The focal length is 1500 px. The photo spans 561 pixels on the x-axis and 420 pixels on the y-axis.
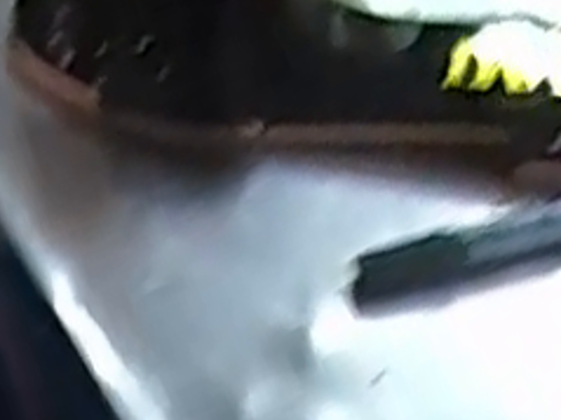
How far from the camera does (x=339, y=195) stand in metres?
0.528

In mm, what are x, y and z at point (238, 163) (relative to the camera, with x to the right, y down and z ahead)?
(-15, -17, 541)

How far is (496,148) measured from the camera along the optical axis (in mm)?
525

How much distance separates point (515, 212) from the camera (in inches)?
20.08

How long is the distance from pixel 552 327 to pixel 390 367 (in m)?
0.058

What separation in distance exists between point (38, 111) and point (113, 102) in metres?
0.036

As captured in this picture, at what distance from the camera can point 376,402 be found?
476 millimetres

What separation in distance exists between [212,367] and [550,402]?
108 millimetres

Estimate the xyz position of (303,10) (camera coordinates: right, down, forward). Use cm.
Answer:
(0.9, -7.6, 57.6)

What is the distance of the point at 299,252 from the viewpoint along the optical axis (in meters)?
0.512

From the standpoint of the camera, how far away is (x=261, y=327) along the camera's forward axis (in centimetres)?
49.3

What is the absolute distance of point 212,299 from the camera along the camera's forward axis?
1.637ft

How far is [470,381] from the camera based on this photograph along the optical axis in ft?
1.575

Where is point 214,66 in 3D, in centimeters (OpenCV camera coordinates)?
(-2.4, -5.3, 55.7)

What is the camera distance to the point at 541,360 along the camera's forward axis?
486 mm

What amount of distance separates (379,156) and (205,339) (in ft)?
0.319

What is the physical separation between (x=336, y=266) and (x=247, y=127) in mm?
68

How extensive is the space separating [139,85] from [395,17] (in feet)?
0.351
